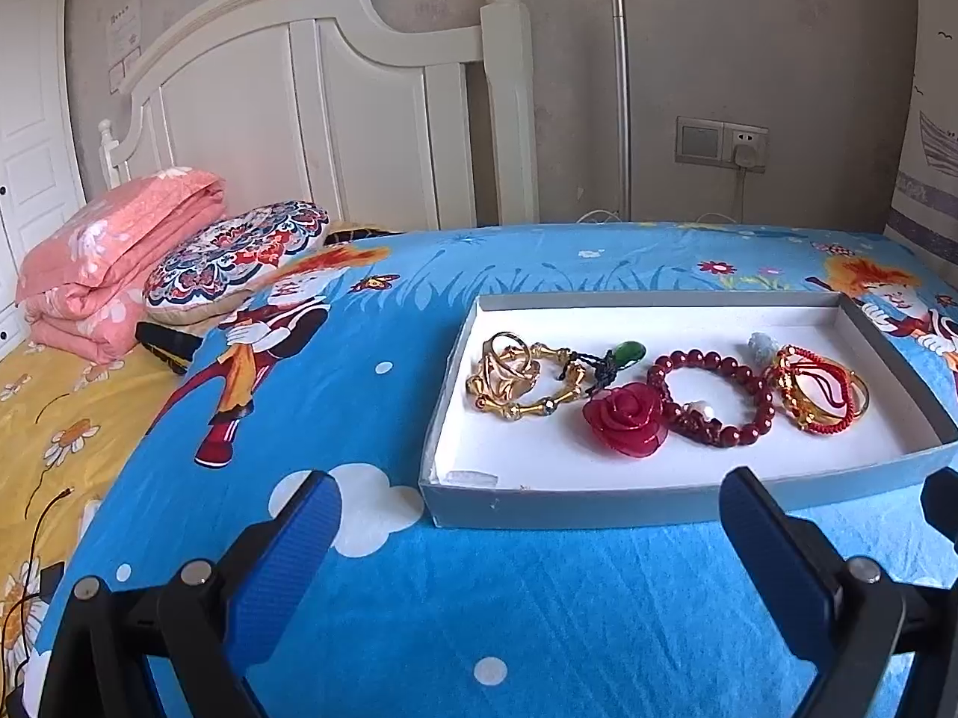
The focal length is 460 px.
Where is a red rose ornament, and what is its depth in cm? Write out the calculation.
Location: (625, 419)
Endpoints: (618, 387), (633, 457)
Size in the image = sqrt((633 - 618)**2 + (457 - 387)**2) = 72 px
True size ~ 3.7 cm
Depth = focal length * true size / size in the image = 460 * 3.7 / 72 = 23.6 cm
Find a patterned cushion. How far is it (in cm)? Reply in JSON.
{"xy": [205, 277], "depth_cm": 58.0}
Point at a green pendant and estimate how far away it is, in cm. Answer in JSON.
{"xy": [629, 351], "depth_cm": 30.4}
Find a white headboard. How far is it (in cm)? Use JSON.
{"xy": [285, 88], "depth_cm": 81.4}
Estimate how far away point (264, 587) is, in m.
0.067
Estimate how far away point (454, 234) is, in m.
0.503
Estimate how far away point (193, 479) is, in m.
0.228
